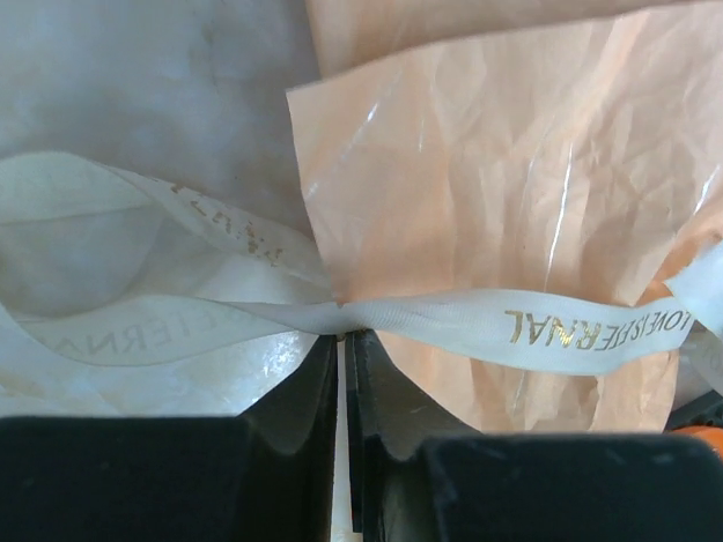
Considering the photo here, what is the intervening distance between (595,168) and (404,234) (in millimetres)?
60

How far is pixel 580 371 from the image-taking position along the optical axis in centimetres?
16.2

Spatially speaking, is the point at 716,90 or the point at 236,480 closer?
the point at 236,480

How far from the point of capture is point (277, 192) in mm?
176

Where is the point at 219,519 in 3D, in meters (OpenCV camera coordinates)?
(-0.009, 0.015, 0.030)

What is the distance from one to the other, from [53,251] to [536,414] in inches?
7.05

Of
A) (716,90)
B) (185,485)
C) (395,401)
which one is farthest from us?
(716,90)

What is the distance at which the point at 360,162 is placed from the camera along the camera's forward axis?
5.59 inches

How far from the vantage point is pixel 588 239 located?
0.522 ft

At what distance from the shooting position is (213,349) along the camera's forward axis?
0.183m

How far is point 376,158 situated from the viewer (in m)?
0.143

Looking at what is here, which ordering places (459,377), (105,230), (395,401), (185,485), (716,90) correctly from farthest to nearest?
1. (459,377)
2. (105,230)
3. (716,90)
4. (395,401)
5. (185,485)

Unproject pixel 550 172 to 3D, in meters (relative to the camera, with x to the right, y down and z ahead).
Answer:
(0.057, -0.030, 0.152)

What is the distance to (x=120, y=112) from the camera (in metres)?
0.150

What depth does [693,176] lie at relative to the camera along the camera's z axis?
14.6cm

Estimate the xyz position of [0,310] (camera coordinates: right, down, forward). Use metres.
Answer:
(-0.114, 0.012, 0.154)

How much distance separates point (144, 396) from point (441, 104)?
0.144 meters

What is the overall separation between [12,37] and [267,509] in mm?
155

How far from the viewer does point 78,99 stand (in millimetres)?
144

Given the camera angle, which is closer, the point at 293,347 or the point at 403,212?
the point at 403,212

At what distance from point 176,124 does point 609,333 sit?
6.03 inches

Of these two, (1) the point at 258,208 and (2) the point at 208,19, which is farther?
(1) the point at 258,208

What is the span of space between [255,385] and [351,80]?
12.1 cm
